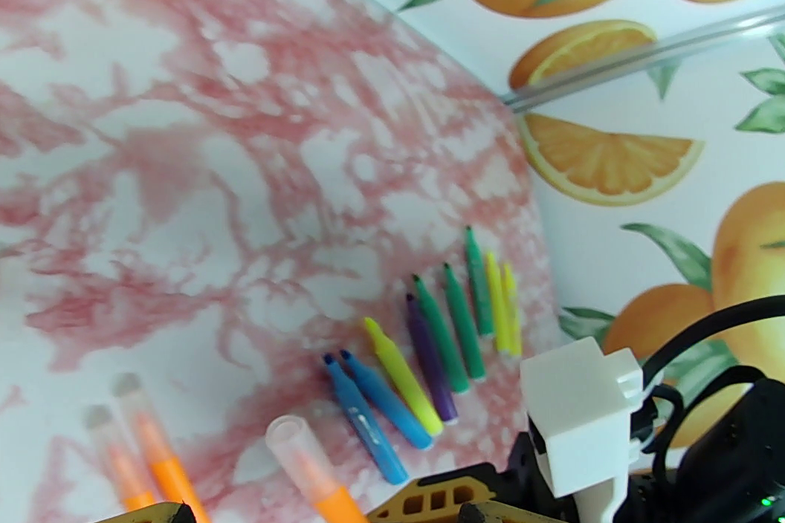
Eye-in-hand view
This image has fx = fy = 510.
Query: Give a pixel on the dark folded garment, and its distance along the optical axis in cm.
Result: I can't spot any dark folded garment.
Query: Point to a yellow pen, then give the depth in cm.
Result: (401, 379), 37.3 cm
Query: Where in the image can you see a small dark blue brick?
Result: I can't tell, because I don't see any small dark blue brick.
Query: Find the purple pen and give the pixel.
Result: (429, 362)
